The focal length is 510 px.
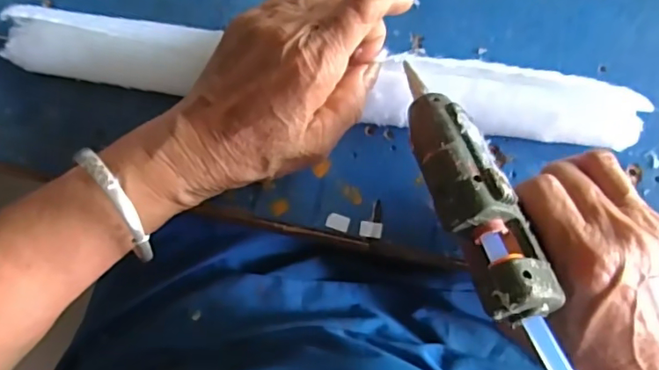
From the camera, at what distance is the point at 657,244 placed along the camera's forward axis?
0.221 meters

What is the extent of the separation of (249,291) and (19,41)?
194 mm

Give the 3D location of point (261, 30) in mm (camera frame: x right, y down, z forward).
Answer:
(-31, -69, 231)

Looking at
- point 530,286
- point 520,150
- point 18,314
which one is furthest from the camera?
point 520,150

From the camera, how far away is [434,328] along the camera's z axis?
0.341 m

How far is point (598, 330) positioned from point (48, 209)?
0.246 meters

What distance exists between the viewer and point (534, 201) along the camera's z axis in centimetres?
23.0

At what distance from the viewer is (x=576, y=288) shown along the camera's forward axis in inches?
8.36

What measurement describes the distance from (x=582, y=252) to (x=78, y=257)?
0.219 meters

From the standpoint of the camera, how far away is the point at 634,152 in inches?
12.14

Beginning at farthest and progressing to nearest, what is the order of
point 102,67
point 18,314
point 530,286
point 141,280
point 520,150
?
point 141,280
point 520,150
point 102,67
point 18,314
point 530,286

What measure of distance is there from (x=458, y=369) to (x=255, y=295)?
13.9cm

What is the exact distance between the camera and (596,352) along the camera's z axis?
219mm

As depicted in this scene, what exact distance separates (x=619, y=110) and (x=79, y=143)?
0.960 feet

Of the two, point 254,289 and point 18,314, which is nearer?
point 18,314

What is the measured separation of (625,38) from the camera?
0.319m

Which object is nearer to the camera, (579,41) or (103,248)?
(103,248)

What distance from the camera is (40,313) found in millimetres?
229

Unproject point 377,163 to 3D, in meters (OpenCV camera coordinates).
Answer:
(0.026, -0.012, 0.291)

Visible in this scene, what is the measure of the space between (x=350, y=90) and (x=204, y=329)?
17.0 centimetres

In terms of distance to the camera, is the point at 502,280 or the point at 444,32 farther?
the point at 444,32

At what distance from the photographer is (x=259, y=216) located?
0.917 ft

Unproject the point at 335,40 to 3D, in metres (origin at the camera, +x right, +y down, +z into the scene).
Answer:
(0.002, -0.061, 0.223)
